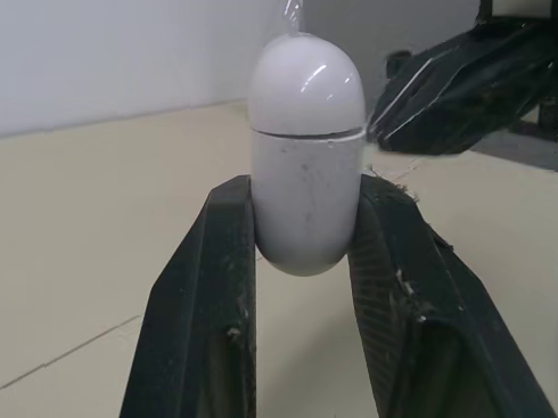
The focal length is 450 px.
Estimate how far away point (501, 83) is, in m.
0.128
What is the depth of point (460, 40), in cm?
14.4
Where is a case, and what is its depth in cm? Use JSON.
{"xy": [304, 157], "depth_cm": 7.6}
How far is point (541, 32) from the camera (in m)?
0.147
